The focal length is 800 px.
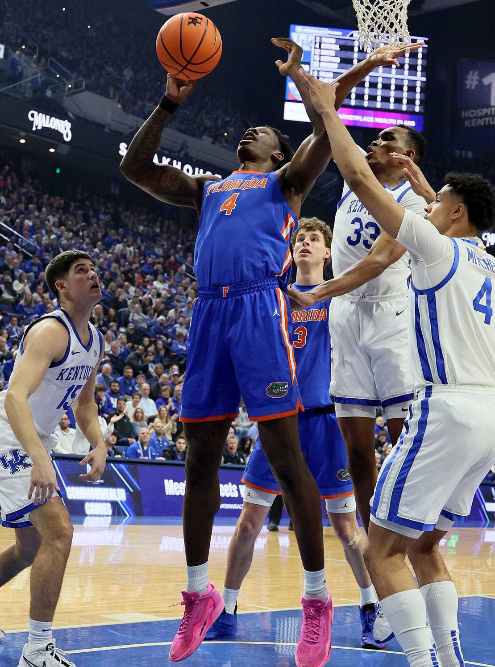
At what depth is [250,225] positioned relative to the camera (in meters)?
3.88

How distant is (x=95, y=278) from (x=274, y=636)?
222 cm

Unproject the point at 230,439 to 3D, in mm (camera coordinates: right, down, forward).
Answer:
(-313, 1898, 14293)

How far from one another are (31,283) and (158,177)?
49.1 feet

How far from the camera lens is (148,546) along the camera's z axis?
8.51 m

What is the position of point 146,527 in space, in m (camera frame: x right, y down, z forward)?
(-1.35, 2.59, 10.60)

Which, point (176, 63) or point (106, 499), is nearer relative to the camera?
point (176, 63)

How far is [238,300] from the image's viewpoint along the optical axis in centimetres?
382

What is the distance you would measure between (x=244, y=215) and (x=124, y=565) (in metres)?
4.17

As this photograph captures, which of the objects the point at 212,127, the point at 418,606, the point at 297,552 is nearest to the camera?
the point at 418,606

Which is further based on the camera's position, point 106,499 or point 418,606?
point 106,499

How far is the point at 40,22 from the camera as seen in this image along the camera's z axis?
981 inches

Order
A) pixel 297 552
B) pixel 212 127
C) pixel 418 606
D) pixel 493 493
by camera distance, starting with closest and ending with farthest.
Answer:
pixel 418 606 < pixel 297 552 < pixel 493 493 < pixel 212 127

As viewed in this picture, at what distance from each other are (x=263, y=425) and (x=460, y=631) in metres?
2.03

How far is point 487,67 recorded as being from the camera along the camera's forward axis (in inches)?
1198

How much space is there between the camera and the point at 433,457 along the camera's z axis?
3066 millimetres

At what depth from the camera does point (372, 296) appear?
4668 mm

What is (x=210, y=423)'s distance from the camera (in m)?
3.85

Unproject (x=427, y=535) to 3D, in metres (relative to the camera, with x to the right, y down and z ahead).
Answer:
(0.77, 0.86, 3.41)

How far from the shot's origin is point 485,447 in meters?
3.13

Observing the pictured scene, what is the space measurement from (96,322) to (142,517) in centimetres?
684

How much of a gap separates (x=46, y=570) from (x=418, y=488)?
1.68 meters

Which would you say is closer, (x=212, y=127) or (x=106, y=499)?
(x=106, y=499)
